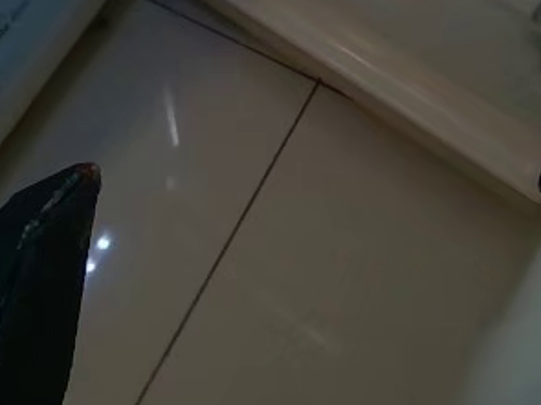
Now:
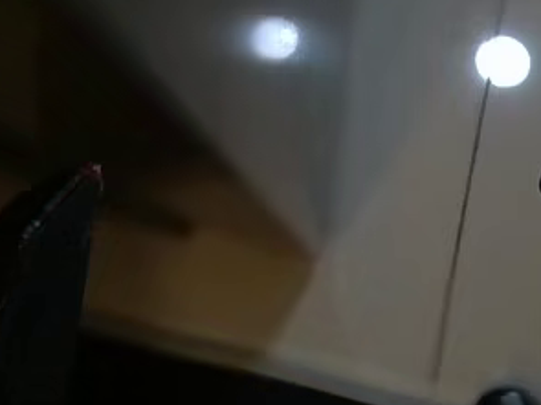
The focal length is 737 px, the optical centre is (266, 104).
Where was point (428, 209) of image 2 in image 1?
[108, 384]
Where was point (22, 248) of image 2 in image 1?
on the gripper
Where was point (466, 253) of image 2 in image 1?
out of view
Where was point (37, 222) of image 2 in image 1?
on the gripper
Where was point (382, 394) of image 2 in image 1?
out of view
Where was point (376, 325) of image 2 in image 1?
out of view
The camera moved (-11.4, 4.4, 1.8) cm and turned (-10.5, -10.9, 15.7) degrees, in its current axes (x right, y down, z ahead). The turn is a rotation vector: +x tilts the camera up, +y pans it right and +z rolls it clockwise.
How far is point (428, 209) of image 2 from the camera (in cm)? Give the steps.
Same point in image 1: (108, 384)
Lens distortion: small
With the camera's turn undone = (108, 384) rotated by (10.5, 10.9, -15.7) degrees = (312, 248)
Shift in x = 312 - 428 = -116 px
Pixels from centre = 312 - 266 = 46 px
Depth = (focal length × move right - pixels from centre × move ahead) / shift = (737 × (-11.4) - 46 × 1.8) / (-116) = (-8401.8 - 82.8) / (-116) = -8484.6 / (-116) = 73.1 cm
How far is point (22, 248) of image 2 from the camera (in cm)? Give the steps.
Same point in image 1: it moves with the camera, so can't triangulate
Estimated depth ≈ 8.5 cm
